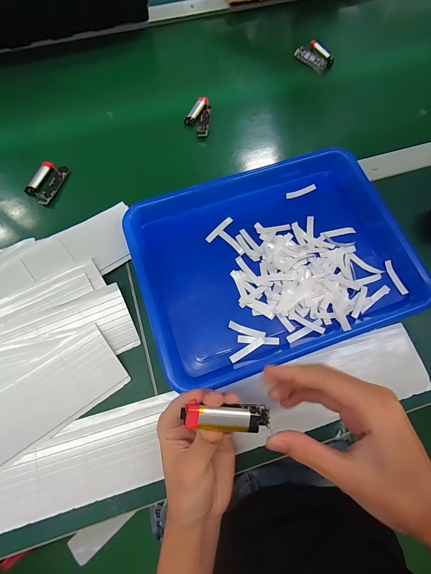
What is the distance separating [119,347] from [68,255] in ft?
0.43

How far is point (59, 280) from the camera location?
13.36 inches

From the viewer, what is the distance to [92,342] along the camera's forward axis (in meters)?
0.32

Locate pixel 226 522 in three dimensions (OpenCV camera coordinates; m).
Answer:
(0.018, 0.372, 0.448)

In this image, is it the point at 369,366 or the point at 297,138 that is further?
the point at 297,138

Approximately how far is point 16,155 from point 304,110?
30.55 inches

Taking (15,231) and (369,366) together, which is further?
(15,231)

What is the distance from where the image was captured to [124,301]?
0.34m

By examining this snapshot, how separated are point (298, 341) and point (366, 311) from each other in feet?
0.31

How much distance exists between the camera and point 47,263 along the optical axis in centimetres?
34.8

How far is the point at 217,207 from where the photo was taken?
0.40 metres

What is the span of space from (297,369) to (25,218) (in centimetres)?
98.1

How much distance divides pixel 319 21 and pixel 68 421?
2.862ft

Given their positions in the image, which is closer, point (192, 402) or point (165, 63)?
point (192, 402)

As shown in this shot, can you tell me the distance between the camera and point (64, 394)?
0.31 m

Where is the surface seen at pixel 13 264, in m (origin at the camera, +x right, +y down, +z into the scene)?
(-0.243, -0.027, 0.342)

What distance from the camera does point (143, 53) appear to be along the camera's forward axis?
598mm

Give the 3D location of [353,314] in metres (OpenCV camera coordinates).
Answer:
(0.167, 0.034, 0.345)

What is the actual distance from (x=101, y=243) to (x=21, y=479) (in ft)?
0.89

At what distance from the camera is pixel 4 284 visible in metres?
0.34

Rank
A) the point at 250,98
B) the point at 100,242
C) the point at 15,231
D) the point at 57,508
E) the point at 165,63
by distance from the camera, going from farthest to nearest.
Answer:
the point at 15,231 → the point at 250,98 → the point at 165,63 → the point at 100,242 → the point at 57,508

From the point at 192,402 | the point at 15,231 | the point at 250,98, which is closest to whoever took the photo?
the point at 192,402

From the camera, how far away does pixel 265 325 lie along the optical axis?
1.126 feet
